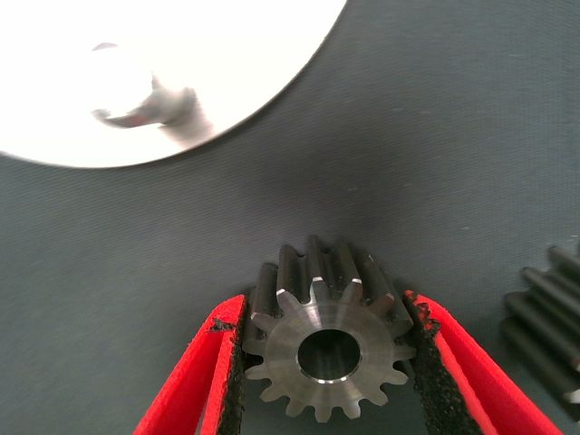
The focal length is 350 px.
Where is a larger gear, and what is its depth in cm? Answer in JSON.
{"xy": [328, 349], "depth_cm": 8.7}
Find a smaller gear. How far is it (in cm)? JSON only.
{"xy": [555, 317], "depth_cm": 9.9}
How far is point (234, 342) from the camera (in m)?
0.076
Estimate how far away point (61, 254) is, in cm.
10.2
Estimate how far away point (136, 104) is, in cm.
6.0
